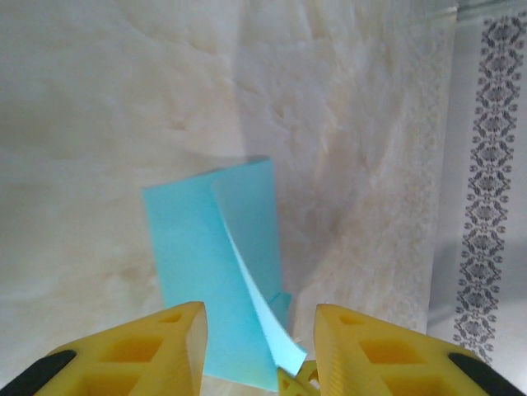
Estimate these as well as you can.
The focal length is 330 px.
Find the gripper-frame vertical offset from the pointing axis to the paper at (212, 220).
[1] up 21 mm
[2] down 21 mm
[2]
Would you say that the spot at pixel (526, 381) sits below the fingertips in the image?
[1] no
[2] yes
[2]
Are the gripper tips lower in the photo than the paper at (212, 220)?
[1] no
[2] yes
[2]
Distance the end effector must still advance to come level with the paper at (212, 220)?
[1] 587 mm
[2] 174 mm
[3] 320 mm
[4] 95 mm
[4]
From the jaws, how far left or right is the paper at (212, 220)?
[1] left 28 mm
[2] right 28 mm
[1]
